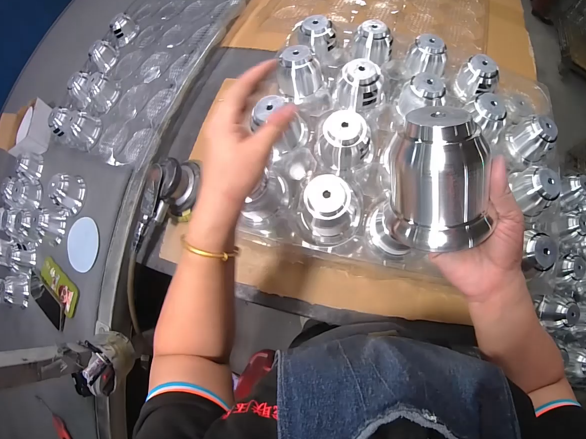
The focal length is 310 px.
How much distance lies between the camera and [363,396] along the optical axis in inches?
7.44

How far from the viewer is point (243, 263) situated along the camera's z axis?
54.0 centimetres

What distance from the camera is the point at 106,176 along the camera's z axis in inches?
24.81

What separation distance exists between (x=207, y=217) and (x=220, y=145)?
0.062 meters

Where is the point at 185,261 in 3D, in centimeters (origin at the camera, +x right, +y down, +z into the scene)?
(-10.4, 3.8, 28.2)

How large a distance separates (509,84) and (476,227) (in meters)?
0.570

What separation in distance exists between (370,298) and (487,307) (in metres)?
0.296

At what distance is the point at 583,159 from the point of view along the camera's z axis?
1.092 m

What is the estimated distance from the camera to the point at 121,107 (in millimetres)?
650

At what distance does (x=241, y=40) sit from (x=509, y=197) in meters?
0.692

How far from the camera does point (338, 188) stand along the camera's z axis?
39.0 cm

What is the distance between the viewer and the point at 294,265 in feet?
1.740

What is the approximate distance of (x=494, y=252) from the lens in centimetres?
19.6

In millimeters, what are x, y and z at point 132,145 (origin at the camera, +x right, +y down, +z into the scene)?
(-373, -159, 617)

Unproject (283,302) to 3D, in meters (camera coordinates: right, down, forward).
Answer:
(-0.020, 0.141, 0.522)

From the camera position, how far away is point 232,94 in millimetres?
243
